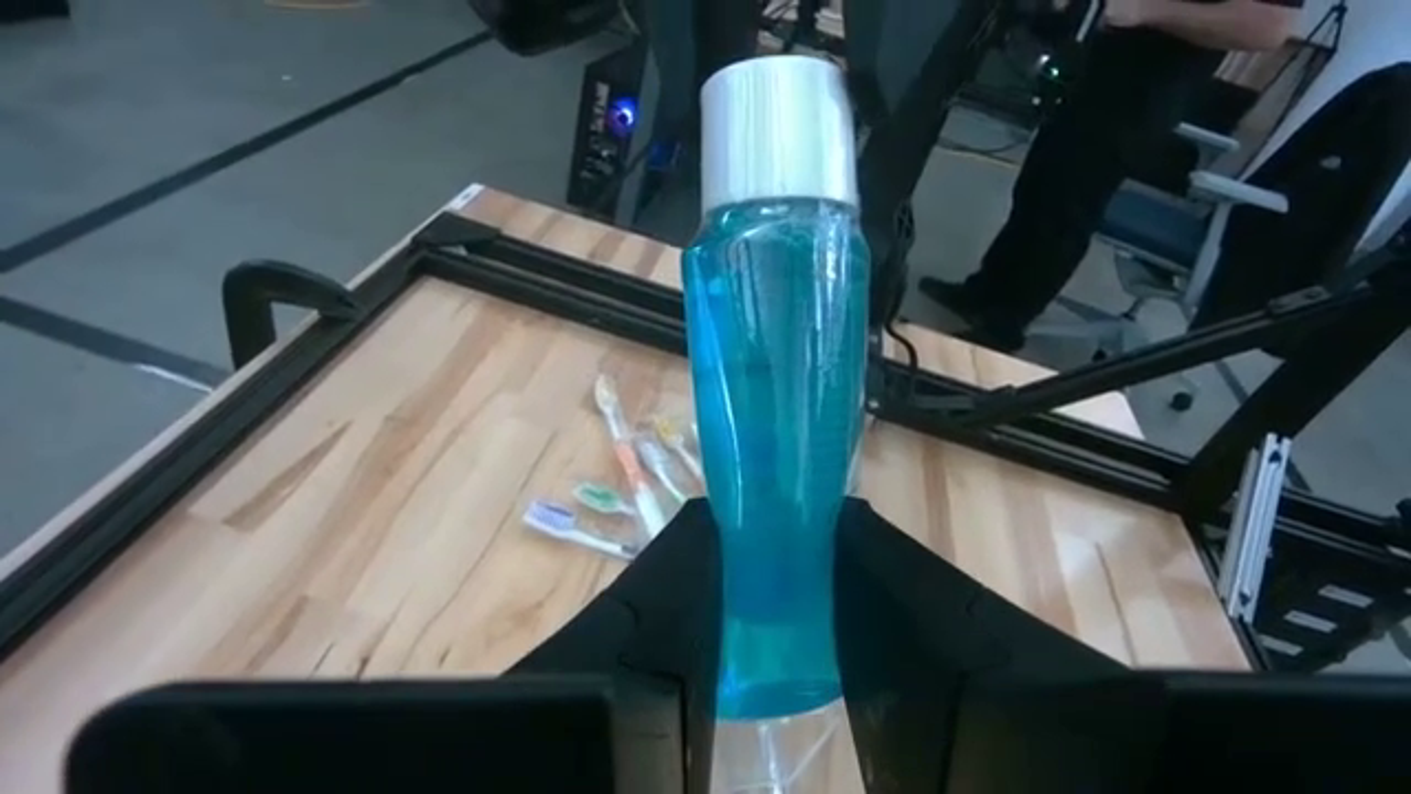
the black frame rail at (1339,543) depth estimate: 0.63m.
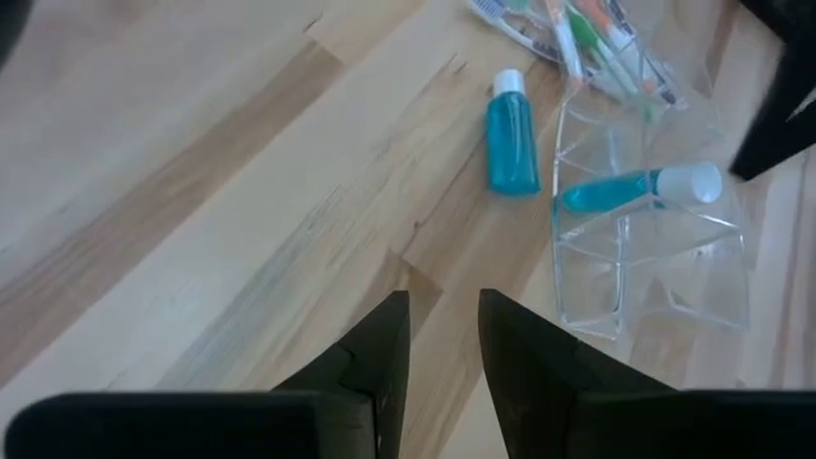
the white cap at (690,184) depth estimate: 0.21m.
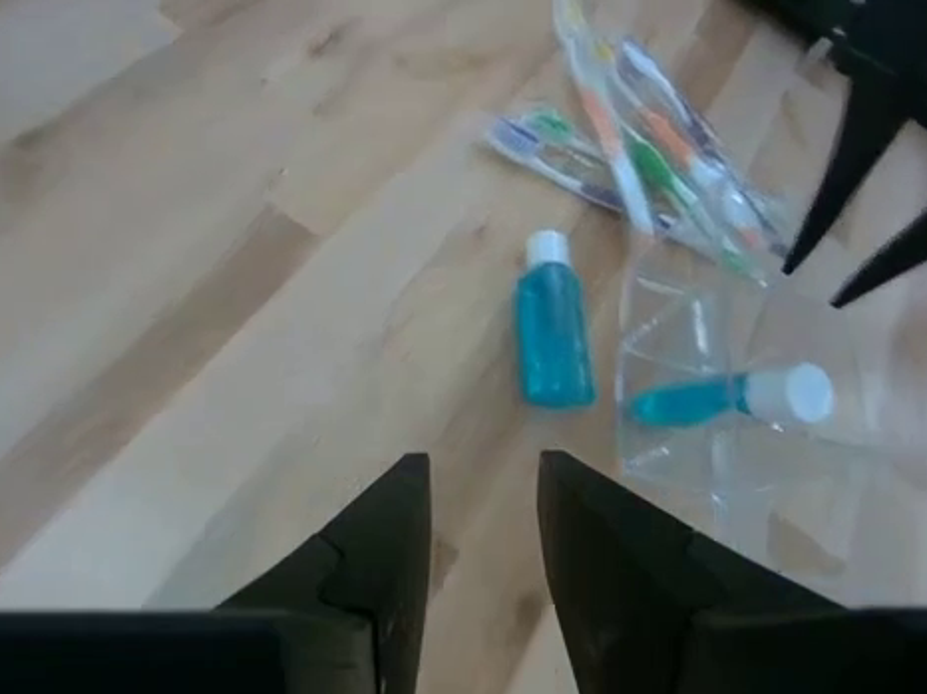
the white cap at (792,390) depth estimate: 0.23m.
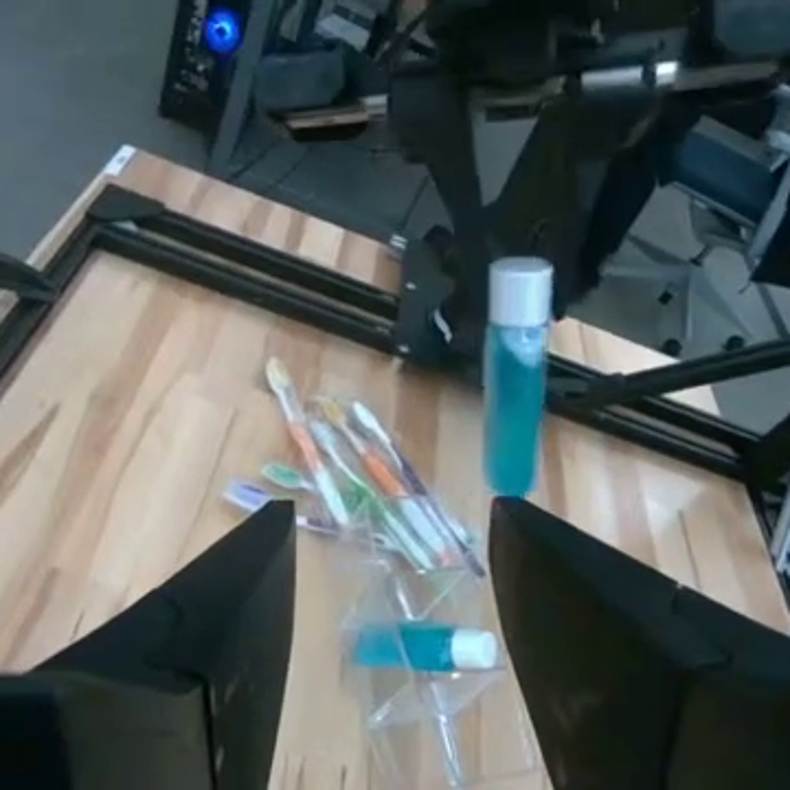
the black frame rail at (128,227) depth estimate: 0.68m.
